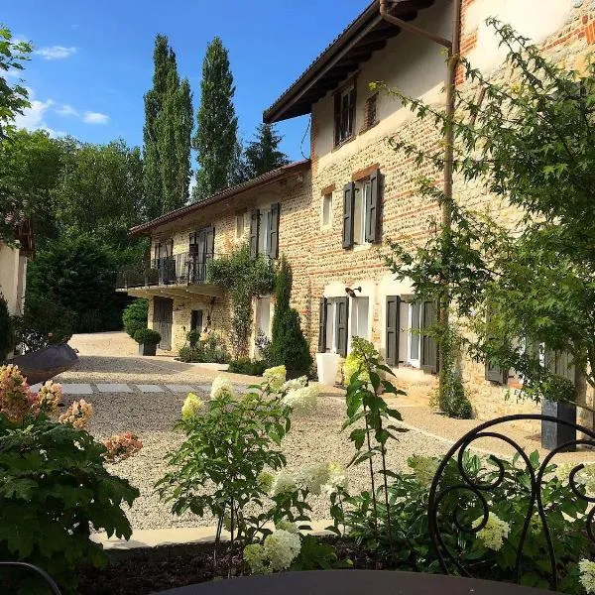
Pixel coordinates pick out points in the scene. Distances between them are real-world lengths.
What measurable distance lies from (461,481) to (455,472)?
61mm

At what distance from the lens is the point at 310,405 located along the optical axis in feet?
8.13

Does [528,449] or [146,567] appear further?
[528,449]

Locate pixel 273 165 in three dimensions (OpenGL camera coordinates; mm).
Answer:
(-1338, 7291, -34344)

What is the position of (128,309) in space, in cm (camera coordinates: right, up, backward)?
(-763, -56, -2812)

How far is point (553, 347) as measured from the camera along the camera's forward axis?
2.64 meters

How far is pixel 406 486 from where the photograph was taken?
2834 mm

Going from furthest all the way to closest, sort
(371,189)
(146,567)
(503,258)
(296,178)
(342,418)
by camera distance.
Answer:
(296,178) > (371,189) > (342,418) > (503,258) > (146,567)

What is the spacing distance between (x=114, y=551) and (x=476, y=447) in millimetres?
5177

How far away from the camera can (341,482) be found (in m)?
2.45

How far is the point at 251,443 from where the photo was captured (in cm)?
243

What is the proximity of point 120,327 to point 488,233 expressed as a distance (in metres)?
30.7

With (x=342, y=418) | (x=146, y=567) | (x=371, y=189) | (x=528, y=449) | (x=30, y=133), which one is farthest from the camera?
(x=30, y=133)

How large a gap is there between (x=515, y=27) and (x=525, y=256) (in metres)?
6.92

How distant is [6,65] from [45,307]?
583 cm

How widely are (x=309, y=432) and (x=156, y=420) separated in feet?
6.50

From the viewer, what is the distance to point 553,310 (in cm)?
252

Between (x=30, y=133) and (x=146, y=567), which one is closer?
(x=146, y=567)

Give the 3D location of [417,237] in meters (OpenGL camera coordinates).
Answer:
(2.05, 1.02, -10.62)

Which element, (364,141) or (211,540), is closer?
(211,540)

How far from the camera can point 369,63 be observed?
12.6 meters

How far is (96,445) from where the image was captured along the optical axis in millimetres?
2086

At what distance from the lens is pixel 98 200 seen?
37.9 m
